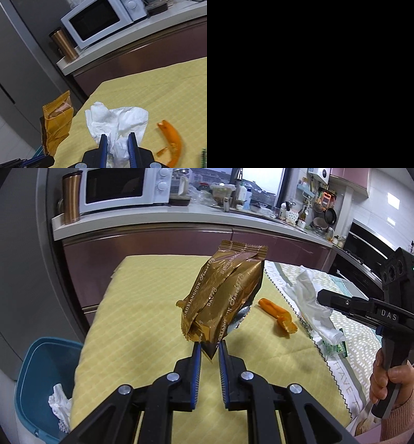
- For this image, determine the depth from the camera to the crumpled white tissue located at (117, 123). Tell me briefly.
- 0.127m or so.
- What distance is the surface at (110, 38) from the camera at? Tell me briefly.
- About 0.765m.
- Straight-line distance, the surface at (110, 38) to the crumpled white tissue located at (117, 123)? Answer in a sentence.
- That's roughly 0.695m.
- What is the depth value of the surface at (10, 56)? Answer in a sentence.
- It's 0.735m away.
